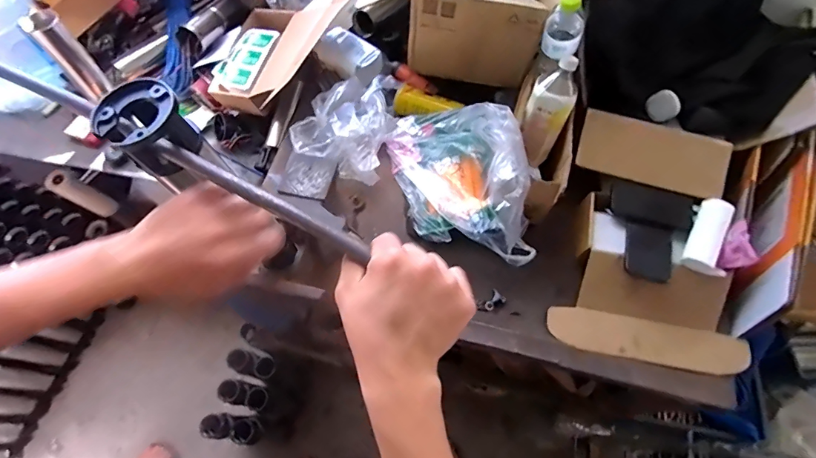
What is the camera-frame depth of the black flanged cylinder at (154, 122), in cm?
39.5
